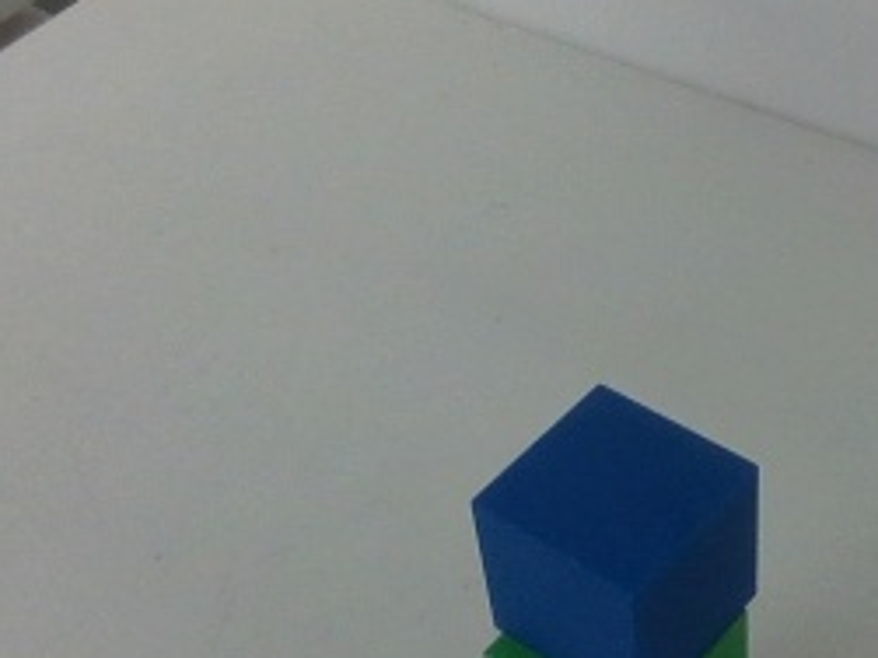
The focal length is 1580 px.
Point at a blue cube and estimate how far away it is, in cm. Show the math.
Location: (617, 519)
Edges: (505, 471), (736, 616)
Span in pixels = √((736 − 505)² + (616 − 471)²) = 273 px
Real span ≈ 6.9 cm
Distance = focal length × real span ÷ span in pixels = 1580 × 6.9 ÷ 273 = 39.9 cm
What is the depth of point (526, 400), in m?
0.603
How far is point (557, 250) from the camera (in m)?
0.658
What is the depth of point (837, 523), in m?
0.559
